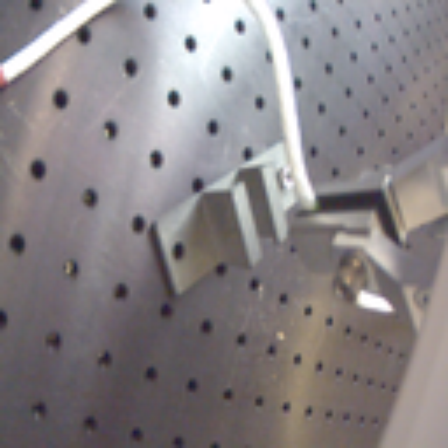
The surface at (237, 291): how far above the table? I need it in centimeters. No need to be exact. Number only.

0

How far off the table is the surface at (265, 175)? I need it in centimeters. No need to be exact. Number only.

3

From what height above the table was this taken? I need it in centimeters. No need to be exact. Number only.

16

